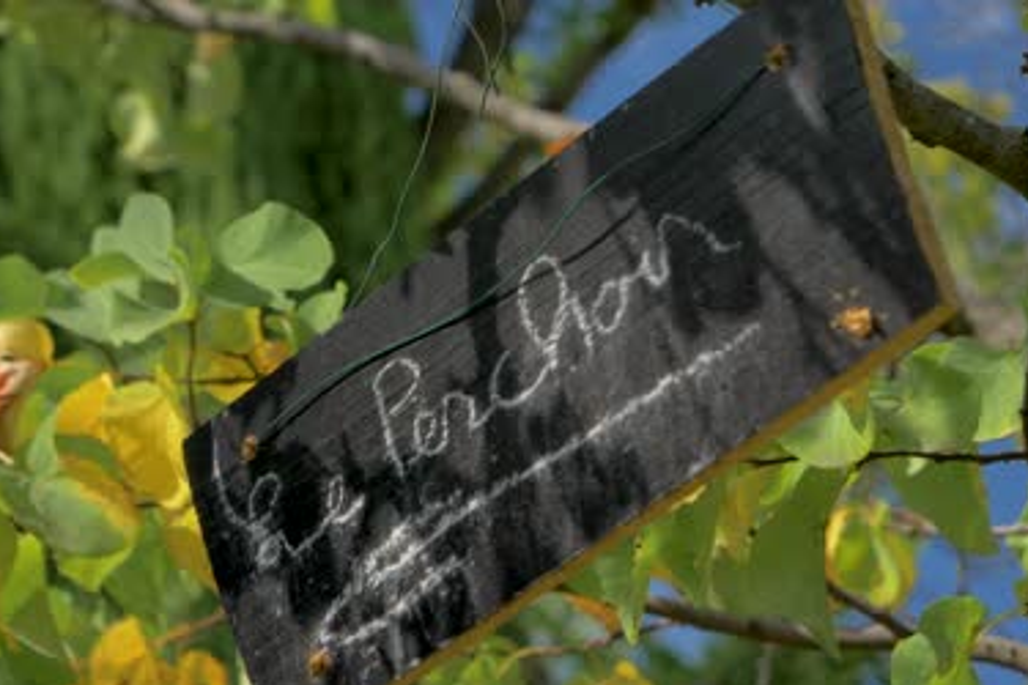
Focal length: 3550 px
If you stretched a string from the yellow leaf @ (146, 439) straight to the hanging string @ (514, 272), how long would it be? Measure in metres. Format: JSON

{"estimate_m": 0.30}

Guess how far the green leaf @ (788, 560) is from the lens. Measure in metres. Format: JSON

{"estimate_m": 1.53}

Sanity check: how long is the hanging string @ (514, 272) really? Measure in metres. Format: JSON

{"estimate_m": 0.26}

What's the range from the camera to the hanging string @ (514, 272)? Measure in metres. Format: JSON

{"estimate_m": 1.44}

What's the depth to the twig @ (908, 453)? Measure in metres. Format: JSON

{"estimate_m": 1.49}

